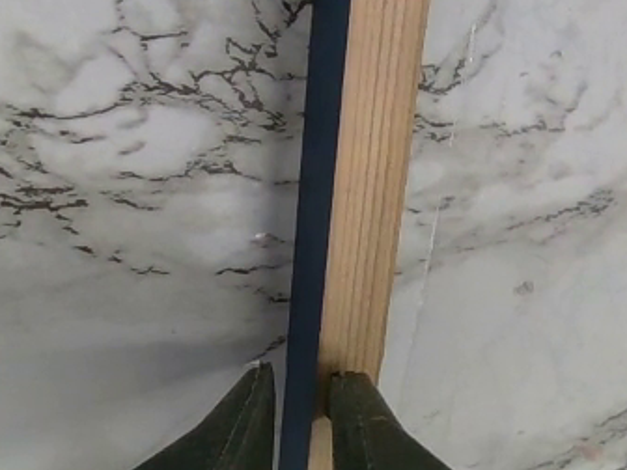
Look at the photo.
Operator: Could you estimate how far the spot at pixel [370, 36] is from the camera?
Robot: I'd estimate 13.6 cm.
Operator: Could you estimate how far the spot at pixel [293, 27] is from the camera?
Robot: I'd estimate 14.4 cm.
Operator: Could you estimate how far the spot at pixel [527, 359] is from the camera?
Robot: I'd estimate 19.3 cm.
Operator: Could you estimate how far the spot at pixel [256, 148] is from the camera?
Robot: I'd estimate 14.9 cm.
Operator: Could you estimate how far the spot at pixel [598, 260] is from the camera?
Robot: I'd estimate 19.1 cm.
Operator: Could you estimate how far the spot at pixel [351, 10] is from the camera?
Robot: I'd estimate 13.4 cm.
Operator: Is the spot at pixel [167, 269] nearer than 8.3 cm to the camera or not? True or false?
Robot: false
